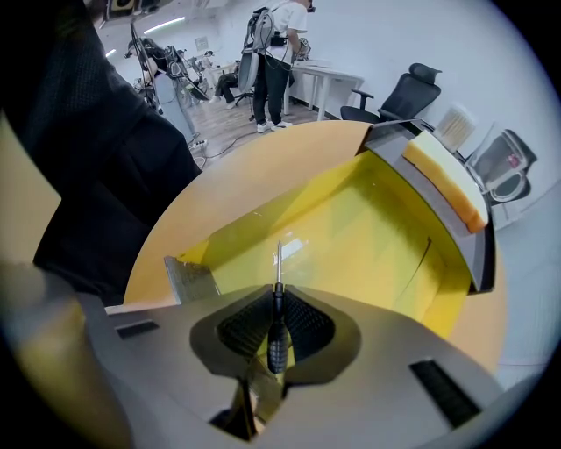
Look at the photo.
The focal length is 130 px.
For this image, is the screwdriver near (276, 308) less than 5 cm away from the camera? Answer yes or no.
no
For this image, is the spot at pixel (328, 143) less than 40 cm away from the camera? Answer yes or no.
yes
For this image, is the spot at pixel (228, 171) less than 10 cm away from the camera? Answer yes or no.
no
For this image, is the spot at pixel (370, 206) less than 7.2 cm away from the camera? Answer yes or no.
no
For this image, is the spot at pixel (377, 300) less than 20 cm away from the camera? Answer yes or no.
yes
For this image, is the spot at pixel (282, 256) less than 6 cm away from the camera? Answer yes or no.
no
